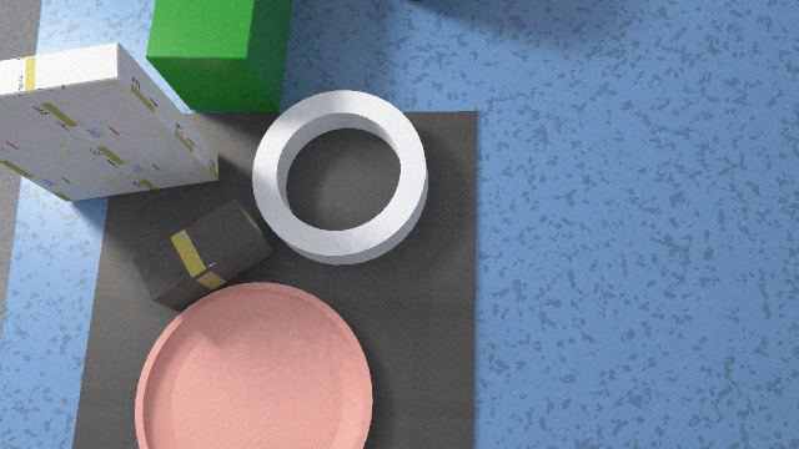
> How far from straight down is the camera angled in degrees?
17
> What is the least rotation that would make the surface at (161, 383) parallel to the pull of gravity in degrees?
69
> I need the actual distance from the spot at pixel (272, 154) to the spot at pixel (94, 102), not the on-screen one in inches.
4.7
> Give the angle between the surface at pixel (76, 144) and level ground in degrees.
90
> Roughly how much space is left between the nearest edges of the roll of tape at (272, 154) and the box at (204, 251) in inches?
0.3
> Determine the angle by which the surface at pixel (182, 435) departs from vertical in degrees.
90
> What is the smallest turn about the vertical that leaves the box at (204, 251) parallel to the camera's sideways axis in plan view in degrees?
32
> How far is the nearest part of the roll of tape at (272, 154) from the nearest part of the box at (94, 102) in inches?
1.2
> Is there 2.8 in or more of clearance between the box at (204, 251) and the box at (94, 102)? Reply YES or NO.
NO
